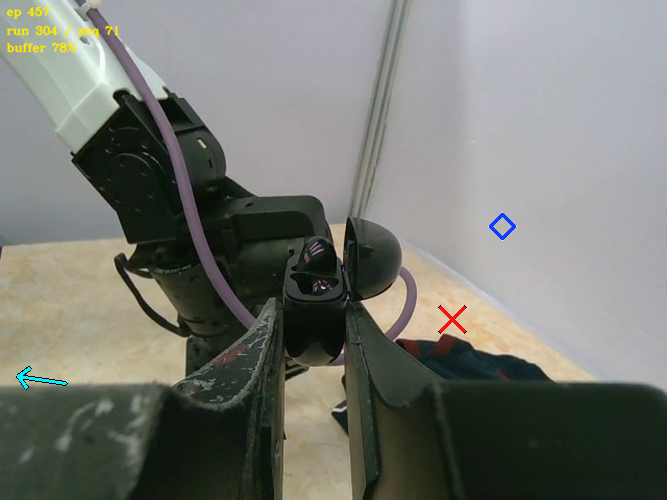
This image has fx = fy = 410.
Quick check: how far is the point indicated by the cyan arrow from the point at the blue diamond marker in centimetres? 70.6
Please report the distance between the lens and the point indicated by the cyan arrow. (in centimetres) 40.9
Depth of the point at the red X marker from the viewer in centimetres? 66.1
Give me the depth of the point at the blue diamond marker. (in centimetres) 71.1
